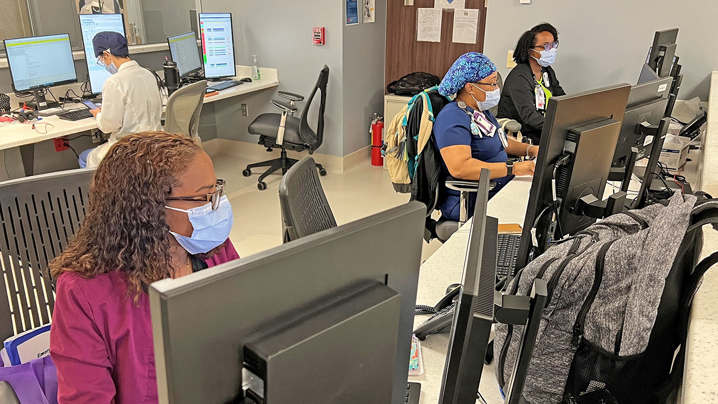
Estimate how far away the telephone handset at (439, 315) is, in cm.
139.2
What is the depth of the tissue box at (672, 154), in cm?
273.6
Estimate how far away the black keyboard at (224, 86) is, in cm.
452.3
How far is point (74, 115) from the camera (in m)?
3.50
